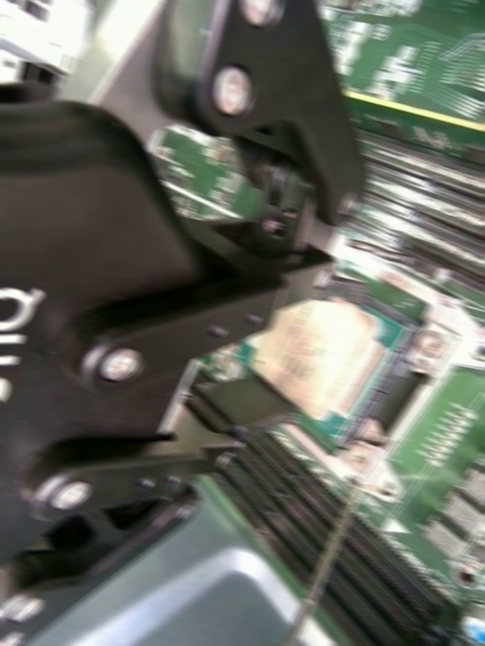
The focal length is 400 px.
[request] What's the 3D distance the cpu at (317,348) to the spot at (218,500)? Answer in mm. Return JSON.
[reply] {"answer_mm": 91}
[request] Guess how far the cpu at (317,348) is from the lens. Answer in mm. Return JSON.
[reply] {"answer_mm": 146}
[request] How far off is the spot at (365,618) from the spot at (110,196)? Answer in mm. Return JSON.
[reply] {"answer_mm": 160}
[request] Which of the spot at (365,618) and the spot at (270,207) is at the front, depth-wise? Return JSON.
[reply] {"answer": "spot at (270,207)"}
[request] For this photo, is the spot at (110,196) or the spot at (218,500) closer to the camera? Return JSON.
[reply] {"answer": "spot at (110,196)"}
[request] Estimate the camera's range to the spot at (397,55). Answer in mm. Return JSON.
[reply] {"answer_mm": 142}
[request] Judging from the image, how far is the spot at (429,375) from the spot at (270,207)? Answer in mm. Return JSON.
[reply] {"answer_mm": 73}
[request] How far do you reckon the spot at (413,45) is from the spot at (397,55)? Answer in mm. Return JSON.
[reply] {"answer_mm": 6}
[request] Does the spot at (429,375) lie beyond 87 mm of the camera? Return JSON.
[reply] {"answer": true}
